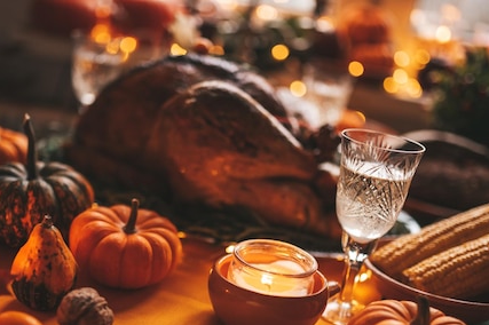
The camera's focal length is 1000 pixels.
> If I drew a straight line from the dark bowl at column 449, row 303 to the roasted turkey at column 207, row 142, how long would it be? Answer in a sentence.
They're about 29.9 cm apart.
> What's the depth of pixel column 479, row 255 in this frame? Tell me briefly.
Around 88.0 cm.
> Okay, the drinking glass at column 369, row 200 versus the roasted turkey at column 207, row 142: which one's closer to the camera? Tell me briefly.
The drinking glass, I think.
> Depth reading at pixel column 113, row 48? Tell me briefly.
Maybe 125.7 cm.
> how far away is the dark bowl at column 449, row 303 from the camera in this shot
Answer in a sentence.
I'd say 84.5 cm.
